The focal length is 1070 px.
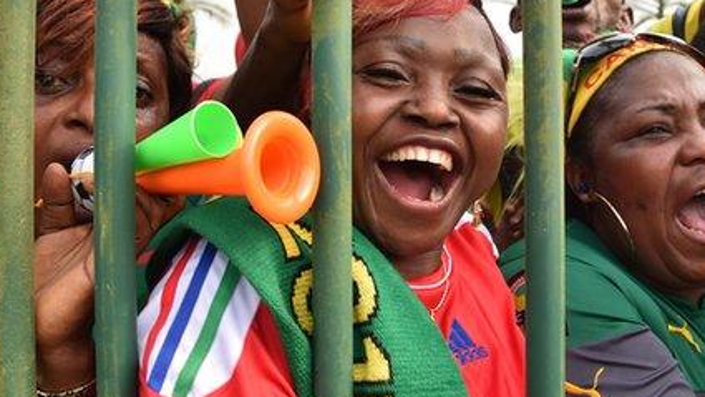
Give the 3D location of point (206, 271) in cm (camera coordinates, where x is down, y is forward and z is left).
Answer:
(9, 138, 19)

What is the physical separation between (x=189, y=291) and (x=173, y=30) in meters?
1.14

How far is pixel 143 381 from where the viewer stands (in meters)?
1.23

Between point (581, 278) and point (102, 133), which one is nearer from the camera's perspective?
point (102, 133)

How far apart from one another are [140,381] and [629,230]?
1.37 metres

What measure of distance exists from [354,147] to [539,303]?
0.65 m

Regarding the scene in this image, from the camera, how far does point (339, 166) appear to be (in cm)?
115

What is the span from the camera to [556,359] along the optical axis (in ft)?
3.86

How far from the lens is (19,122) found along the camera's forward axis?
3.72 ft

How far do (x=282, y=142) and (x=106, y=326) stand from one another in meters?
0.27

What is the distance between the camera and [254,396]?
50.1 inches

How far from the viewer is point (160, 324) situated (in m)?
1.30

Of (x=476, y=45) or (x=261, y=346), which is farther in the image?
(x=476, y=45)

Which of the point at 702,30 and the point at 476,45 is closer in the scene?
the point at 476,45

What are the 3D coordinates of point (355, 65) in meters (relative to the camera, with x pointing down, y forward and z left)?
(-0.22, 1.79, -0.01)

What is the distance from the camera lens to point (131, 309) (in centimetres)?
117

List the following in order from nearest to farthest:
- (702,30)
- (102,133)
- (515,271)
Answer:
(102,133) → (515,271) → (702,30)

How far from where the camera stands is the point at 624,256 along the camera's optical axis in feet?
7.73

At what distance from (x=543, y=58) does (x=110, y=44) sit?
1.53 ft

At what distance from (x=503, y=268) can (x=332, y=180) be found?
114 cm

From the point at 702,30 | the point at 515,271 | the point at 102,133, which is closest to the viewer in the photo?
the point at 102,133

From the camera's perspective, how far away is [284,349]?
132 centimetres

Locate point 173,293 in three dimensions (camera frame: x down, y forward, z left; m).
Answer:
(0.12, 1.35, 0.22)
